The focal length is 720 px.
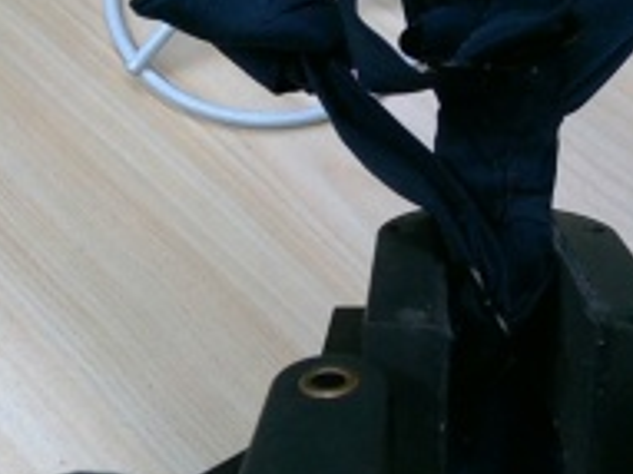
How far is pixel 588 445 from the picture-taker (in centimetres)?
7.5

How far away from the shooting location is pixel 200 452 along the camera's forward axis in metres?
0.232

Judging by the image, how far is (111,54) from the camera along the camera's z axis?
289mm

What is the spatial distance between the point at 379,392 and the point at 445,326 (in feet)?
0.033

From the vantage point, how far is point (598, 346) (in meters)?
0.072

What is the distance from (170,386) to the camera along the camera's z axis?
24.1cm

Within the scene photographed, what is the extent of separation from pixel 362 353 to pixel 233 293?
169 mm

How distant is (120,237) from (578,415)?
20.8cm

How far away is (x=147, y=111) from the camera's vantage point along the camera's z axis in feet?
0.914

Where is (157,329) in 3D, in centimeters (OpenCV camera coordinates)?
(-5.1, 3.0, 24.8)

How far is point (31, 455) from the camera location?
9.42 inches

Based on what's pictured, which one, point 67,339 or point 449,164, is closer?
point 449,164

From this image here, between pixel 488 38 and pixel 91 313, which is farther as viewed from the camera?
pixel 91 313

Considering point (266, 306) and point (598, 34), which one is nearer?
point (598, 34)

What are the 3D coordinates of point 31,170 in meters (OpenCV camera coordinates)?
(-0.100, -0.024, 0.276)

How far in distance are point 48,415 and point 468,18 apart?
0.208 metres

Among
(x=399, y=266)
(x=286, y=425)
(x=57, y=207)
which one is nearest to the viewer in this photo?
(x=286, y=425)

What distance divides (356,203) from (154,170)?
0.243 ft

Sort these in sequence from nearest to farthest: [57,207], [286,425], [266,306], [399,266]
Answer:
[286,425]
[399,266]
[266,306]
[57,207]

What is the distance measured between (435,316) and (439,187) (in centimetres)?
1.8

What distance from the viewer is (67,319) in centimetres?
25.4

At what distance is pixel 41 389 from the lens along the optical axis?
24.7 cm

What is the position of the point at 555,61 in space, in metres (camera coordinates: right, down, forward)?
(0.028, -0.020, 0.080)
